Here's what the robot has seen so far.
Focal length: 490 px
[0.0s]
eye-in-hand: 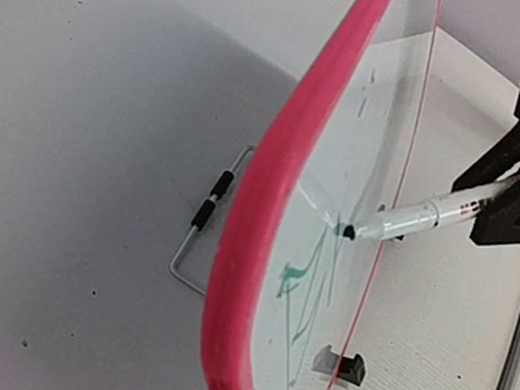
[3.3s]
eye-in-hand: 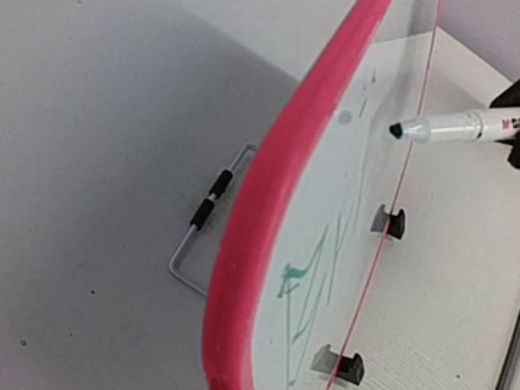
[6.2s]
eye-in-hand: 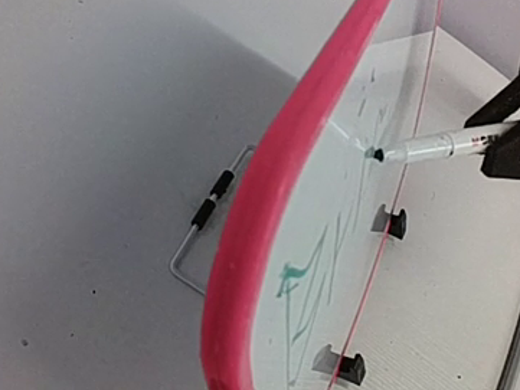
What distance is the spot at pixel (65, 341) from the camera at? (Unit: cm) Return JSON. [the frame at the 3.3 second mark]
{"estimate_cm": 31.4}
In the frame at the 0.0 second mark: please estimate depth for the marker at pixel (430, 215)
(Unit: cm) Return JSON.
{"estimate_cm": 14.6}
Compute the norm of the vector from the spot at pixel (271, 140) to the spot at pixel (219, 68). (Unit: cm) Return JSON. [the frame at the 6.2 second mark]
{"estimate_cm": 47.8}
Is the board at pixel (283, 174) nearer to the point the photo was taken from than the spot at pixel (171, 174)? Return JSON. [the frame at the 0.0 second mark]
{"estimate": true}
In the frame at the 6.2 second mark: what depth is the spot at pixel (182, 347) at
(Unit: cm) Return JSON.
{"estimate_cm": 33.8}
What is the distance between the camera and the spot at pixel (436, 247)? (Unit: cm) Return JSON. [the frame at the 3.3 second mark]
{"estimate_cm": 47.1}
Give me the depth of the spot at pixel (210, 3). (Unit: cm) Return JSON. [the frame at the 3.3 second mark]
{"estimate_cm": 59.6}
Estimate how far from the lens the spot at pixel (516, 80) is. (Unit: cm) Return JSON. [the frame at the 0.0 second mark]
{"estimate_cm": 77.4}
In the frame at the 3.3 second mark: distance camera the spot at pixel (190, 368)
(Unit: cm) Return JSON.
{"estimate_cm": 33.4}
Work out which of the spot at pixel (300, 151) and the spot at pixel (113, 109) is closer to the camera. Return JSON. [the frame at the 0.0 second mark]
{"estimate": "spot at pixel (300, 151)"}
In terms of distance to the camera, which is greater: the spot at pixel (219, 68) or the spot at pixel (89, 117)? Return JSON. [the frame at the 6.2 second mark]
{"estimate": "spot at pixel (219, 68)"}
